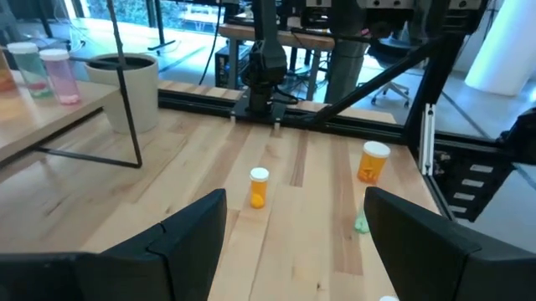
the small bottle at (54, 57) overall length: 2.5 inches.
